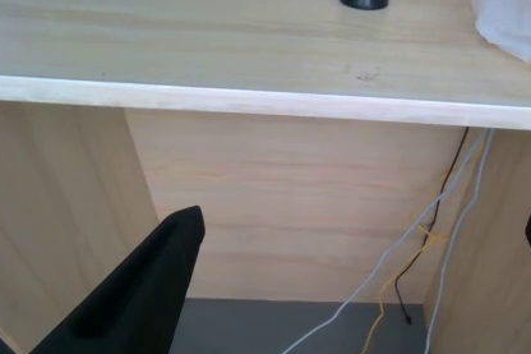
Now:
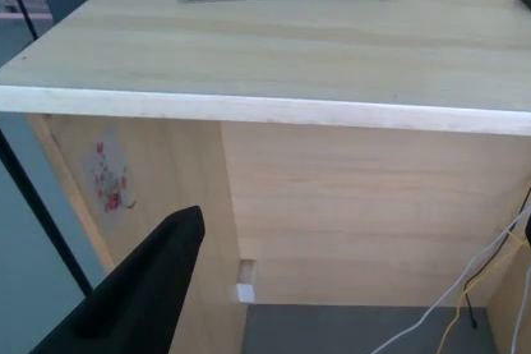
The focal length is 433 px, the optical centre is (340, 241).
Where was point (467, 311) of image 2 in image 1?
[399, 307]
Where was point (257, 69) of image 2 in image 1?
out of view
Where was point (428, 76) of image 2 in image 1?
[159, 53]
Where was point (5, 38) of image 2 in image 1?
out of view
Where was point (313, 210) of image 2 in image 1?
[230, 203]
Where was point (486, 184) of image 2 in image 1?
[399, 178]
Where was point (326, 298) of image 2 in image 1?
[260, 292]
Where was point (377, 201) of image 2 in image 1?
[292, 194]
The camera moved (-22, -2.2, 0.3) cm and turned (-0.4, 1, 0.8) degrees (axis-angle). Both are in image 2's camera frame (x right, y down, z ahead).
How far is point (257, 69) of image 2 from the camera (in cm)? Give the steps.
Same point in image 1: out of view, so can't triangulate
Depth by eye ≈ 32.2 cm
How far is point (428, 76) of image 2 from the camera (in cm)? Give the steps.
Same point in image 1: (159, 53)
Lens distortion: small
Corrected for the turn = (159, 53) rotated by (0.4, -1, -0.8) degrees = (147, 51)
Shift in x = 147 − 428 = -281 px
Pixels from centre = 147 − 340 = -193 px
Depth = (focal length × move right − pixels from centre × move ahead) / shift = (433 × (-22) − (-193) × 0.3) / (-281) = (-9526 − (-57.9)) / (-281) = -9468.1 / (-281) = 33.7 cm
